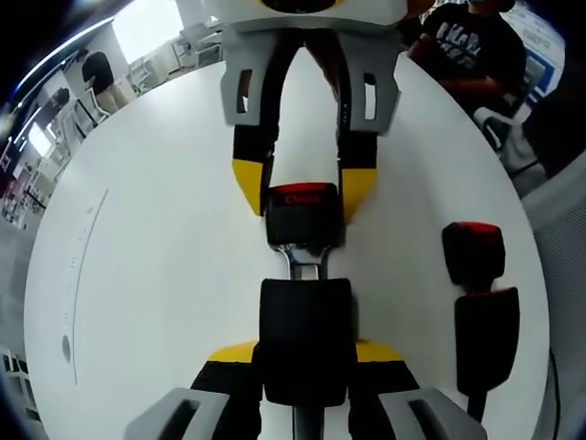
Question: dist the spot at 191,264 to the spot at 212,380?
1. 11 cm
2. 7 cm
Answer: 1

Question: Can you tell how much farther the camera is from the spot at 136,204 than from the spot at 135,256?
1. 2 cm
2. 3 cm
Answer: 2

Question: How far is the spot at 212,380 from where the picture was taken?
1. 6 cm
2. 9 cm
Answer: 1

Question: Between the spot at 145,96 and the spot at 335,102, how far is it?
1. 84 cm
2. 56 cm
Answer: 2

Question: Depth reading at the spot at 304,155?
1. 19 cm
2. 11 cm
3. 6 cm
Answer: 1

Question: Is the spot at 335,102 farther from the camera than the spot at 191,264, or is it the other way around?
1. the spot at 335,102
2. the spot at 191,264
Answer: 1

